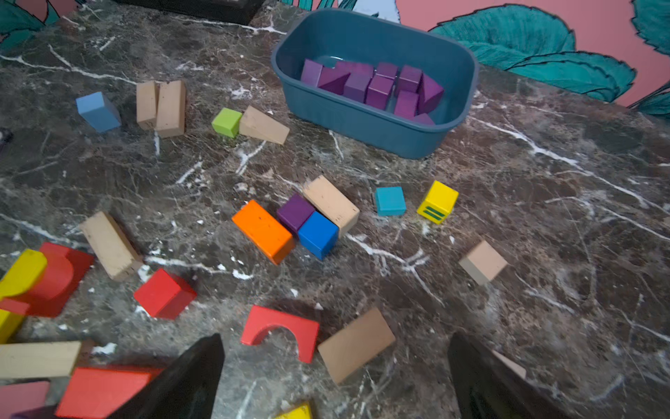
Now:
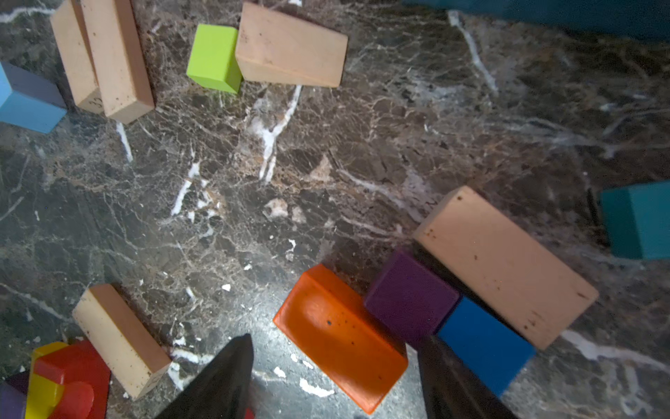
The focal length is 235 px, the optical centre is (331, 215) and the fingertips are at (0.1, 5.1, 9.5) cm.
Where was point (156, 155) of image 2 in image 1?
[175, 154]
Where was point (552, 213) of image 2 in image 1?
[359, 200]
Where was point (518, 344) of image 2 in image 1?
[333, 226]
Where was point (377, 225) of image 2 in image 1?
[290, 198]
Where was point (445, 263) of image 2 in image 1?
[311, 199]
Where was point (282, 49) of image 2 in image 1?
[261, 124]
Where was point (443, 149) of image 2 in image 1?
[321, 173]
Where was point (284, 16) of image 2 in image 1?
[264, 114]
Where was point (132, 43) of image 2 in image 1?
[182, 105]
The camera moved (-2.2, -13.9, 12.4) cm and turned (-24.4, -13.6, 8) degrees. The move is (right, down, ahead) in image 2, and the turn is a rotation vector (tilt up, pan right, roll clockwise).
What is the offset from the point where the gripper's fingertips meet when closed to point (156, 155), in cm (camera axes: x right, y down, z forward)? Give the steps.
Same point in image 1: (175, 154)
Lens distortion: small
With the camera's turn undone = (175, 154) rotated by (24.4, 13.6, -8) degrees = (210, 66)
Shift in y = 66 - 155 = -89 px
Pixels from centre = 66 - 215 = -149 px
Depth = (focal length * move down - pixels from centre * move ahead) / shift = (235 * (-13.9) - (-149) * 12.4) / (-89) = (-3266.5 - (-1847.6)) / (-89) = -1418.9 / (-89) = 15.9 cm
Right of the camera ~ -11.9 cm
Down from the camera ~ -3.8 cm
From the fingertips = (right, down, depth) - fingertips = (-11.9, -3.8, 15.9) - (0.1, 5.1, 9.5) = (-12.0, -8.9, 6.4) cm
Between the fingers? no
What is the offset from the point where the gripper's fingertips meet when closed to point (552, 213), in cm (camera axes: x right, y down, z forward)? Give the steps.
Same point in image 1: (359, 200)
Lens distortion: small
With the camera's turn undone = (359, 200) rotated by (24.4, 13.6, -8) degrees = (416, 75)
Shift in y = 75 - 213 = -138 px
Pixels from centre = 75 - 215 = -140 px
Depth = (focal length * move down - pixels from centre * move ahead) / shift = (235 * (-13.9) - (-140) * 12.4) / (-138) = (-3266.5 - (-1736)) / (-138) = -1530.5 / (-138) = 11.1 cm
Right of the camera = (x - centre x) * depth / focal length = (552 - 331) * 11.1 / 235 = 10.4 cm
Down from the camera = (y - centre y) * depth / focal length = (213 - 215) * 11.1 / 235 = -0.1 cm
From the fingertips = (right, down, depth) - fingertips = (10.4, -0.1, 11.1) - (0.1, 5.1, 9.5) = (10.3, -5.2, 1.6) cm
Between the fingers? no
